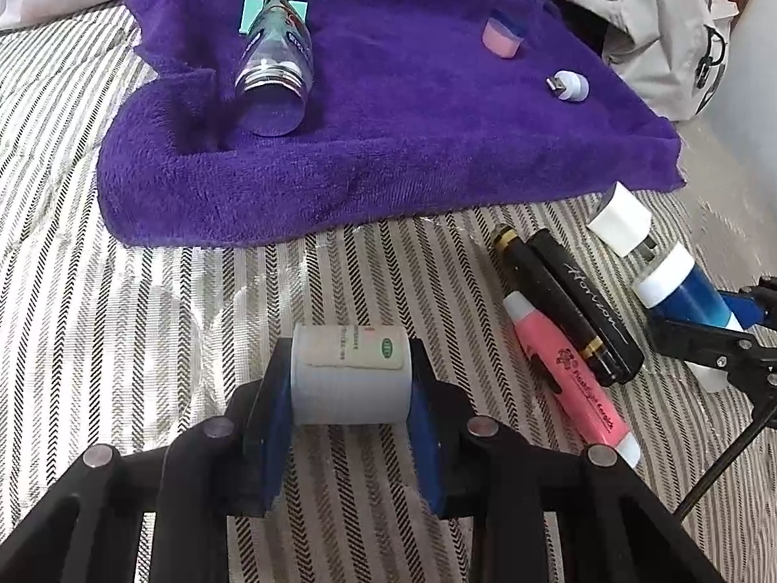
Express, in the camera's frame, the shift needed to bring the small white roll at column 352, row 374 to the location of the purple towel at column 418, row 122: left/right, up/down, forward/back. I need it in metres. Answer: right 0.036, up 0.097 and forward 0.108
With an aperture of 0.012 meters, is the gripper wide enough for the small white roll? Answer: Nope.
